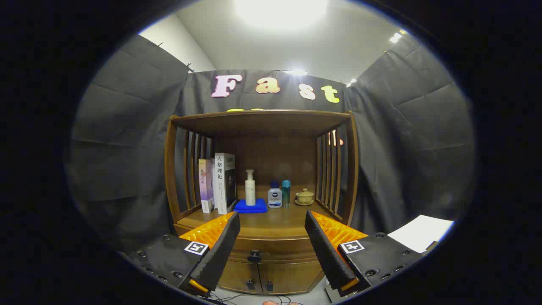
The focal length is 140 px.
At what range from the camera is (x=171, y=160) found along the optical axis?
13.28 inches

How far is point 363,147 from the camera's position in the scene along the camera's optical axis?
40.22 inches

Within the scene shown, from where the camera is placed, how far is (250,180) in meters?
0.572

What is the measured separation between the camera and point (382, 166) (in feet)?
2.706

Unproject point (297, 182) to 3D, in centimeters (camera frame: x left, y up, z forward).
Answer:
(-11.3, -13.6, 66.8)

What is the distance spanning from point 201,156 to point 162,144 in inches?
20.99

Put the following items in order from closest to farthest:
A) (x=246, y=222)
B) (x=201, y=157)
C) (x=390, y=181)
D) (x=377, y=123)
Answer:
(x=246, y=222) < (x=201, y=157) < (x=390, y=181) < (x=377, y=123)

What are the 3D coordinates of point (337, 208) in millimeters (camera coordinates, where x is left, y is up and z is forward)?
(-225, -205, 428)

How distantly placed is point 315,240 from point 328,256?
3.7cm

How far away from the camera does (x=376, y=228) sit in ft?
2.357

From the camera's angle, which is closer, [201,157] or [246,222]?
[246,222]

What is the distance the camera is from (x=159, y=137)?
0.740m

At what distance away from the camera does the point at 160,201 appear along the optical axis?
2.157 feet

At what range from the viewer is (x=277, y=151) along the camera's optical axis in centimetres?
67.7

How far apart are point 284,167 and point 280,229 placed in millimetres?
364

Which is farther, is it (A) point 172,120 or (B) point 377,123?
(B) point 377,123

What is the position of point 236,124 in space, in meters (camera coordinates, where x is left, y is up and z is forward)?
(0.128, 0.130, 0.445)

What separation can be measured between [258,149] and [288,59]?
2.018 metres

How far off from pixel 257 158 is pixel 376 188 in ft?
2.942

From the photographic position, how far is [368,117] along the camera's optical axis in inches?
41.14

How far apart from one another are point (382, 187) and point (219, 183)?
1058 millimetres

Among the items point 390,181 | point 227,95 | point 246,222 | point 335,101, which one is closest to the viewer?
point 246,222

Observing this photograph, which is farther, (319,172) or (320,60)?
(320,60)
